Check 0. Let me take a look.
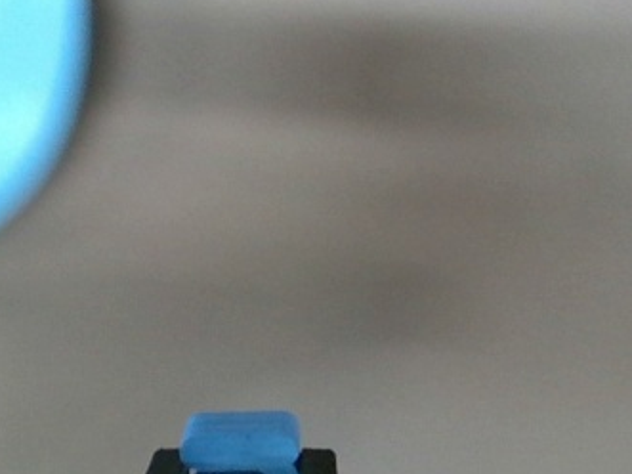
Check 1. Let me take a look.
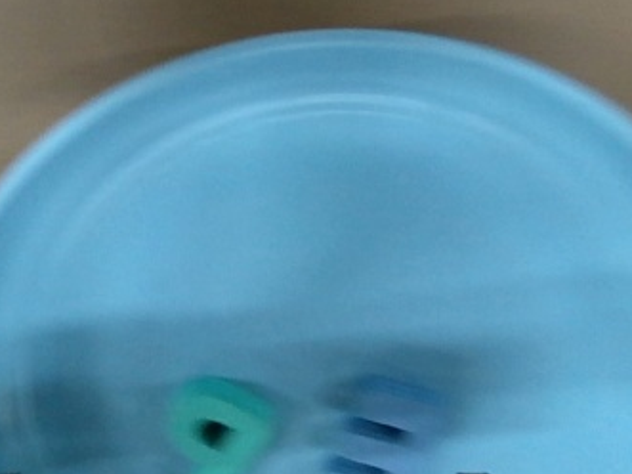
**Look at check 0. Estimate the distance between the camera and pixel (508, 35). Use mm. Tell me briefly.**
Somewhere near 235 mm.

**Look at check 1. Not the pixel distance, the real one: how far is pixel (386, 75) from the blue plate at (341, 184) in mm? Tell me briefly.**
Best guess: 30 mm.

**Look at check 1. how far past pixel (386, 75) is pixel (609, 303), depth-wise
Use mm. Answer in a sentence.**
Pixel (609, 303) sits 28 mm further back.

